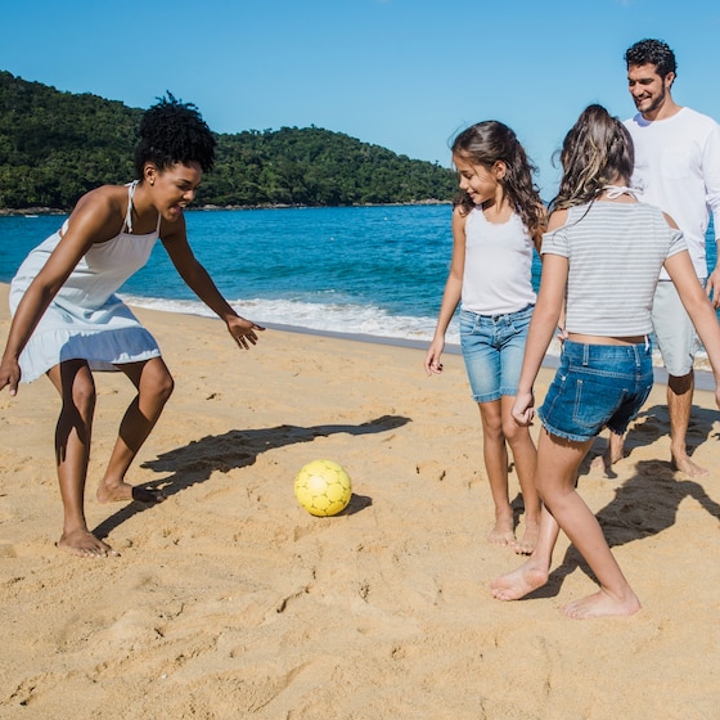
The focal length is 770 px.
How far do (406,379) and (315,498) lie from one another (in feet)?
11.8

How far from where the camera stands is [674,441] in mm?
5021

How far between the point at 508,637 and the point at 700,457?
2850 mm

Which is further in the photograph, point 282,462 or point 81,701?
point 282,462

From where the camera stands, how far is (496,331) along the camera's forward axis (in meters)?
3.77

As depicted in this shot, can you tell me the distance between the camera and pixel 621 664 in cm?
282

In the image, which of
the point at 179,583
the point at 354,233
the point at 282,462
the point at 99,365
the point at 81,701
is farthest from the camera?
the point at 354,233

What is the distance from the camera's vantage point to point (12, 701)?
2633 millimetres

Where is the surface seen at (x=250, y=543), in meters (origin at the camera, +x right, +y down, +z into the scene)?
(-0.56, 0.93, 3.95)

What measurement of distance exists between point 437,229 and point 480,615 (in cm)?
5356

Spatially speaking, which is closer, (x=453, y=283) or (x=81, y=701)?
(x=81, y=701)

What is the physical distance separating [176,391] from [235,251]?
31.2 m

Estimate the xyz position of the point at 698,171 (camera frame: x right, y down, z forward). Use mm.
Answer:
(2082, -1158, 4709)

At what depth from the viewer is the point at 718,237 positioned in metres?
4.75

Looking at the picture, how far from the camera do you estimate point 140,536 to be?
4017 millimetres

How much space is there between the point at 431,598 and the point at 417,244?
117 feet

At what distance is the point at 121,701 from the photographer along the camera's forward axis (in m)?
2.62

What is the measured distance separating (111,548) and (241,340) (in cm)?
169

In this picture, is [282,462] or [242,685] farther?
[282,462]

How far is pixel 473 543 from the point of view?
395cm

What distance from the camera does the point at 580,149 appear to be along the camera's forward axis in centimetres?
295

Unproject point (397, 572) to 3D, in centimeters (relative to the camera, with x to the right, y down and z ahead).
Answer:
(18, 99, 359)

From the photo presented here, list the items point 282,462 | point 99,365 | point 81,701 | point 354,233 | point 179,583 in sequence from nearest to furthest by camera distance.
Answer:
point 81,701
point 179,583
point 99,365
point 282,462
point 354,233
